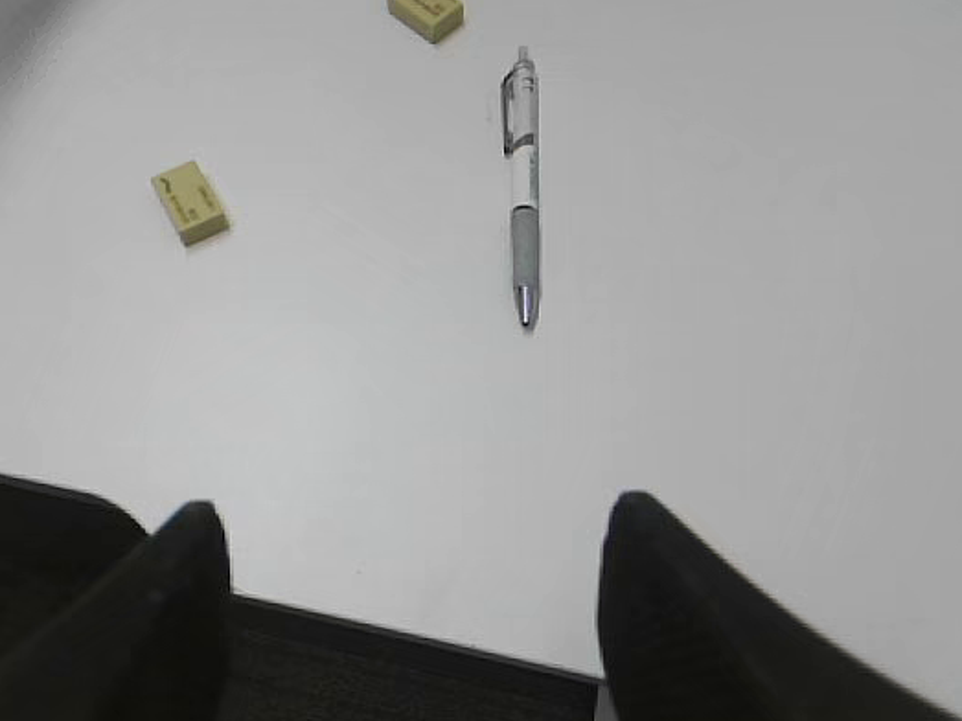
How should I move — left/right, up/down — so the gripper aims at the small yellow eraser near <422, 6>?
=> Right: 8 mm and up: 56 mm
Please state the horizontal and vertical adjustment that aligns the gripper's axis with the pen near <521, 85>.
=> Right: 53 mm and up: 24 mm
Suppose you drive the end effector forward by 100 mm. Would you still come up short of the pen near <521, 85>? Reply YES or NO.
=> YES
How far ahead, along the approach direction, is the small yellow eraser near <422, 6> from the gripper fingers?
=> About 366 mm
